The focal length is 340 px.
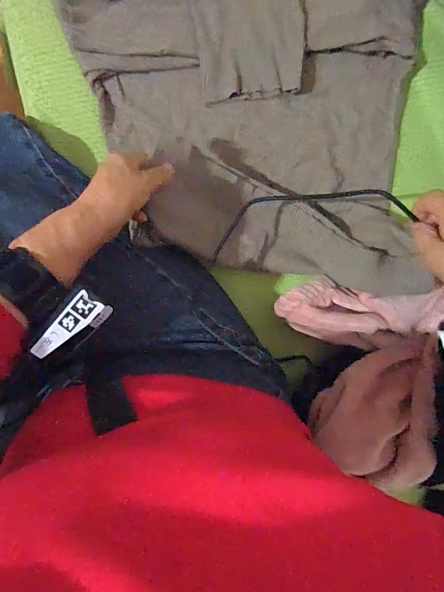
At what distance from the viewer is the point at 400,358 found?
0.411 meters

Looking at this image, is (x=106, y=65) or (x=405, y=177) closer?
(x=106, y=65)

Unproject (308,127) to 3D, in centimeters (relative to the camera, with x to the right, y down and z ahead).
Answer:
(11.5, -22.5, 45.1)

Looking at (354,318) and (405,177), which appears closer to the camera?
(354,318)

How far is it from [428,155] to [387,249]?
0.565ft

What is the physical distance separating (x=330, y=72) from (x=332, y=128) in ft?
0.232

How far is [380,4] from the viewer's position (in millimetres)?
430

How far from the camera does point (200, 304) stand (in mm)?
388

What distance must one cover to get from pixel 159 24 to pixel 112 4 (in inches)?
2.34

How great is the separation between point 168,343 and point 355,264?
0.823 ft

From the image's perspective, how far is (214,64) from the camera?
16.83 inches

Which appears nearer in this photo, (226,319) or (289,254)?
(226,319)

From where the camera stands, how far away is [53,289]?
26.7 centimetres

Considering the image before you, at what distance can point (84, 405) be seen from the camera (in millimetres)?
259

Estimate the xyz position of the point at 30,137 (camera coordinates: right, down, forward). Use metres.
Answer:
(-0.222, -0.184, 0.385)

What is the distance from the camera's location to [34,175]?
1.241 feet

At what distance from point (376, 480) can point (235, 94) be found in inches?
19.77

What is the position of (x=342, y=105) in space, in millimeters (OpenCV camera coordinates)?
(161, -255, 451)

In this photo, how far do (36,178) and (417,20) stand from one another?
512 mm

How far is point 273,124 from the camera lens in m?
0.449

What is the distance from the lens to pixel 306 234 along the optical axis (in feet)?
1.438
